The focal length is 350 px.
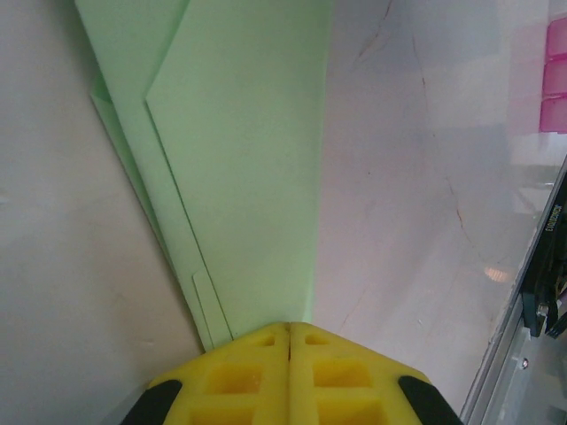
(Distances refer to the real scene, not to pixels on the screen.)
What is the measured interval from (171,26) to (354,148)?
66mm

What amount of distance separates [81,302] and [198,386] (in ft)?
0.084

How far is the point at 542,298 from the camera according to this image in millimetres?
320

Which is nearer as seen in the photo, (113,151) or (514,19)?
(113,151)

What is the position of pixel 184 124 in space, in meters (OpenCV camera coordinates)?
(-0.020, -0.017, 0.069)

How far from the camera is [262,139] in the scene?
8.4 cm

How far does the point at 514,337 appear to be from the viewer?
296 mm

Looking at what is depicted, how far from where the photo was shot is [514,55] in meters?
0.216

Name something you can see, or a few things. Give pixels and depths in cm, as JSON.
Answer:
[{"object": "paper sheet", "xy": [249, 159], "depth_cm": 8.1}]

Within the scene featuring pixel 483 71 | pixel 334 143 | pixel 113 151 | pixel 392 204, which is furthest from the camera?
pixel 483 71

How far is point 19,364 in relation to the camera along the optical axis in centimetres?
5.6

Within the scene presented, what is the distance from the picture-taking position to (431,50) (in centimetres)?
14.1

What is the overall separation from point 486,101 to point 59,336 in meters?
0.216

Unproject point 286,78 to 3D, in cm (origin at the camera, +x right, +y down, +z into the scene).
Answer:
(0.1, -3.3, 8.7)

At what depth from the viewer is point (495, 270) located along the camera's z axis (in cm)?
23.5

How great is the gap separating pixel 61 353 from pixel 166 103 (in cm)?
4.9

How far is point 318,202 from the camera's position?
0.331ft
